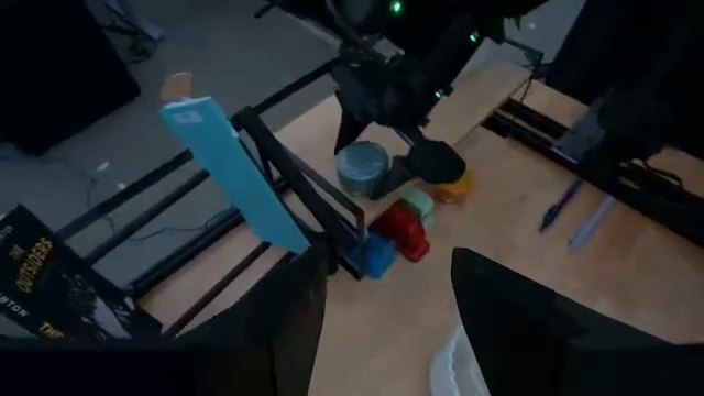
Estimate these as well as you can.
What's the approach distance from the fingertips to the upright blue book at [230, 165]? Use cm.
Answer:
28.9cm
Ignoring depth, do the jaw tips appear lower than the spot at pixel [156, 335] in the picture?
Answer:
no
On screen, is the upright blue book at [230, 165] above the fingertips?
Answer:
yes
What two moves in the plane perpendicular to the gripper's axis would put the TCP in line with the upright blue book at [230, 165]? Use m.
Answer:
left 0.149m; down 0.042m
